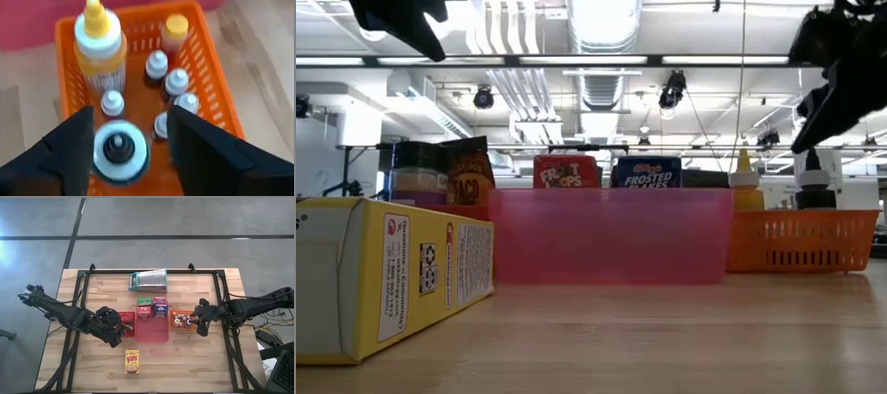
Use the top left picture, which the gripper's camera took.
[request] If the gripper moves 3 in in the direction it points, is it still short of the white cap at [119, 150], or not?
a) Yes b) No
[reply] b)
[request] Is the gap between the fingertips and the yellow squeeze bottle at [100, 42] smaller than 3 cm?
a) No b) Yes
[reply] a)
